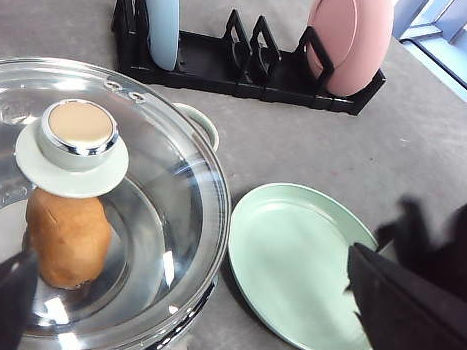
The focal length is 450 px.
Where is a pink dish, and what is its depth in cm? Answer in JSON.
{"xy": [352, 23], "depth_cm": 64.4}
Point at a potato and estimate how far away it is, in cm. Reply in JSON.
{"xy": [68, 240], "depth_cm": 33.3}
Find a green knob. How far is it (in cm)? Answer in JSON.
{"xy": [78, 132], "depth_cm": 27.7}
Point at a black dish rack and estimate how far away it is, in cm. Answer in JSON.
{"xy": [267, 74], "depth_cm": 68.3}
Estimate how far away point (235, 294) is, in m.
0.468
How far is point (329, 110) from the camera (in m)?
0.749
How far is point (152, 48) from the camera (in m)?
0.582
